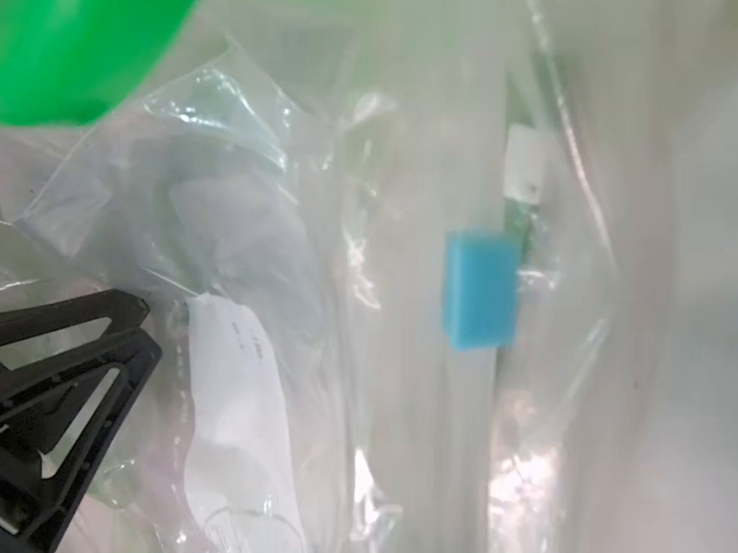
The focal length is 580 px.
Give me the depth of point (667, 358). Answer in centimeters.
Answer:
around 11.0 centimeters
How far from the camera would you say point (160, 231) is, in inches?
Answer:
around 9.5 inches
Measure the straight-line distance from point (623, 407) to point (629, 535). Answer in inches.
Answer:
around 1.1 inches
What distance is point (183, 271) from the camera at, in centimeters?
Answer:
around 23.5 centimeters
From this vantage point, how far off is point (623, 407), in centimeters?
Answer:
around 11.5 centimeters
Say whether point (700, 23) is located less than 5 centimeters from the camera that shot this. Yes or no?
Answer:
no
